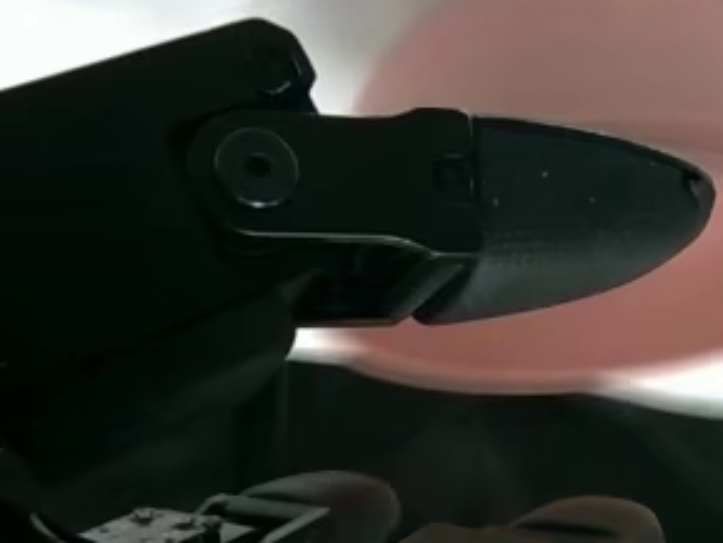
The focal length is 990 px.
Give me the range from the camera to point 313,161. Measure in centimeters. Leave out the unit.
9.4
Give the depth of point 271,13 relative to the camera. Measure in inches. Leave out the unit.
9.9
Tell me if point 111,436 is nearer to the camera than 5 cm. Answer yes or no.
No.
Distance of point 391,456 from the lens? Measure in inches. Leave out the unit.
32.9
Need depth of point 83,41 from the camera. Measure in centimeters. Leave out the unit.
26.6
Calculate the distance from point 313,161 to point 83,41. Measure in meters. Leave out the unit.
0.189
